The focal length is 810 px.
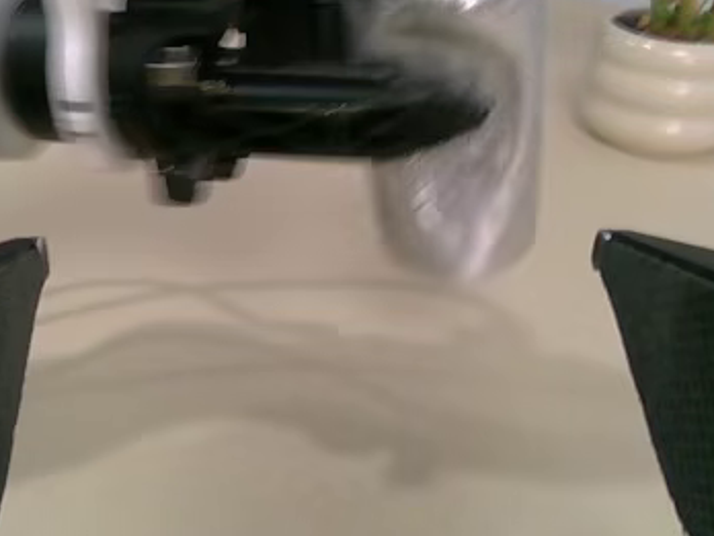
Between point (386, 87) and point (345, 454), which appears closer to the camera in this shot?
point (386, 87)

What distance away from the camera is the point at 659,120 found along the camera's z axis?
505 mm

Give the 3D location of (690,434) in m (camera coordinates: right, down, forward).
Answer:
(0.034, 0.017, 0.088)

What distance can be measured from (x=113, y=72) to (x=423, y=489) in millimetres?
171

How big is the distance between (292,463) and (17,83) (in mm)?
160

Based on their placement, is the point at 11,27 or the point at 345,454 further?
the point at 345,454

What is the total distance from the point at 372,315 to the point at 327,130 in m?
0.167

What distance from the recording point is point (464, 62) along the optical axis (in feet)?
0.706

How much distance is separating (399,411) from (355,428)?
0.061 ft

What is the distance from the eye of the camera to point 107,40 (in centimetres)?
20.7

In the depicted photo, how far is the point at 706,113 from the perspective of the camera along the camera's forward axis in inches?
19.68

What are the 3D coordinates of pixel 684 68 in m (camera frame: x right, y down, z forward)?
(0.190, -0.117, 0.488)

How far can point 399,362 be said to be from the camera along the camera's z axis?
33.8 centimetres

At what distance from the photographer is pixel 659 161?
511mm

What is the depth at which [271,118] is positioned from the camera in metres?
0.206

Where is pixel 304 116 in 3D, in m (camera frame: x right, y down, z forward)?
(-0.014, -0.039, 0.204)

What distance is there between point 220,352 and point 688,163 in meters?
0.322

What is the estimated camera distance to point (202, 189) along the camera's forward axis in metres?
0.232

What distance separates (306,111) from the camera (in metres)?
0.204
